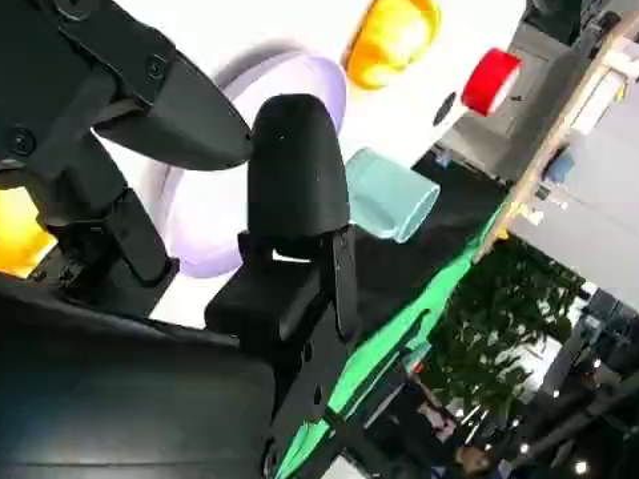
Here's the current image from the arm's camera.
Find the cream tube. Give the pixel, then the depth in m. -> Not in frame
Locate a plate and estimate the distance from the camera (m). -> (196, 212), 0.4 m
